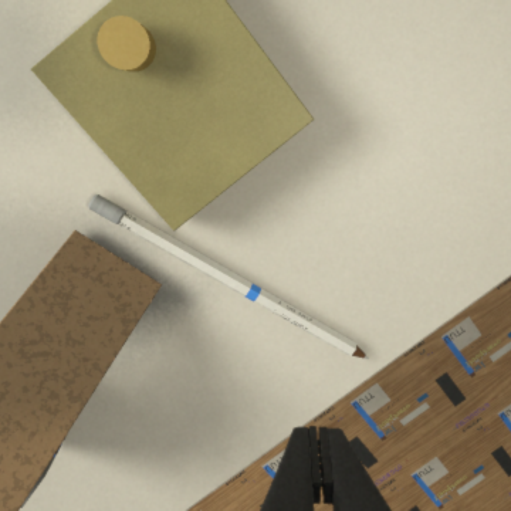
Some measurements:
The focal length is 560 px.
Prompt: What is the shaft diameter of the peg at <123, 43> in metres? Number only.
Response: 0.018

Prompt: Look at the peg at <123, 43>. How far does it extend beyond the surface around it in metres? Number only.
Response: 0.015

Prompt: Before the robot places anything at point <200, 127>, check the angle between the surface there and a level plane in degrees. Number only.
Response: 0

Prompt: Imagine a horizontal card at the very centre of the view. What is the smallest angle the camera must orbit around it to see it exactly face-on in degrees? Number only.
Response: 15

